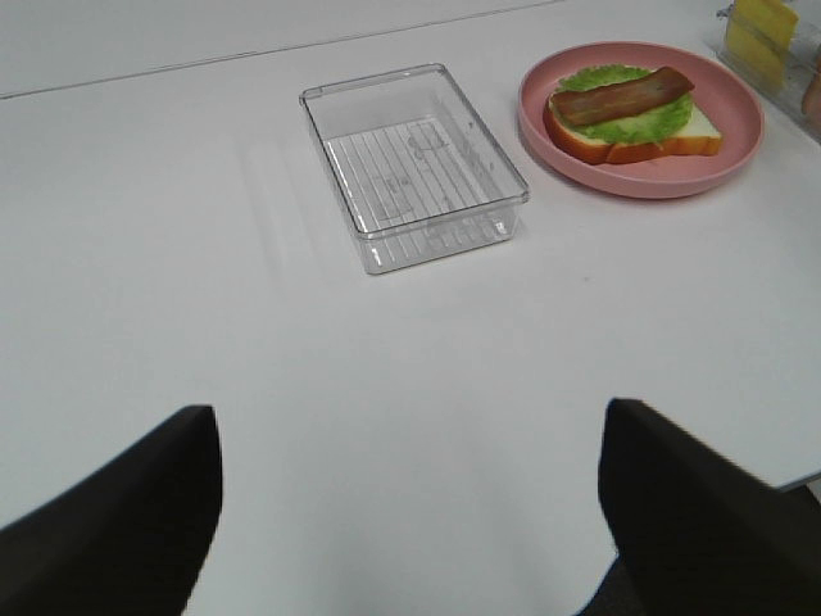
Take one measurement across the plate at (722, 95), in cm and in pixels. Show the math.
Actual span: about 20.5 cm
Edge pixels: (520, 120), (762, 120)
Apparent span = 762 - 520 = 242 px
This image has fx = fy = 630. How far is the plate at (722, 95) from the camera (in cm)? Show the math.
Depth = focal length * actual span / apparent span = 630 * 20.5 / 242 = 53.4 cm
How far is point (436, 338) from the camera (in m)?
0.439
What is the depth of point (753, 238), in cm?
49.7
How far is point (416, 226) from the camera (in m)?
0.445
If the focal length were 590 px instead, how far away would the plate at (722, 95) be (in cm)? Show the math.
Depth = focal length * actual span / apparent span = 590 * 20.5 / 242 = 50.0 cm
